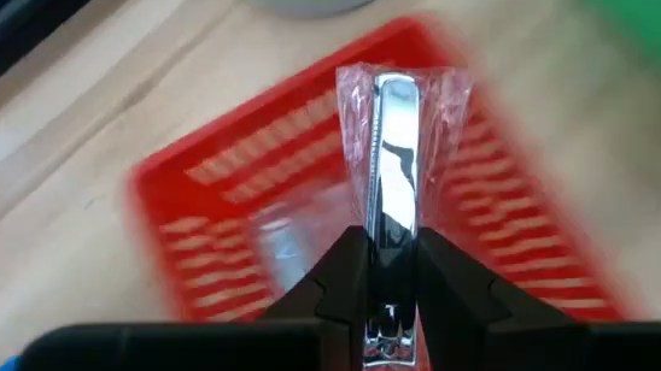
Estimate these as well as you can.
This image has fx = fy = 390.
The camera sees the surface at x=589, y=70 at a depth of 165 millimeters.
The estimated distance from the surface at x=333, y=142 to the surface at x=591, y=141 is 111 millimeters.
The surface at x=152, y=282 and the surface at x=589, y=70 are 217 millimeters apart.
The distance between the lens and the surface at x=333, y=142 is 162 millimeters.
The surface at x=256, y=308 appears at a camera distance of 157 millimeters.
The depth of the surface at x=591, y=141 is 159 millimeters.
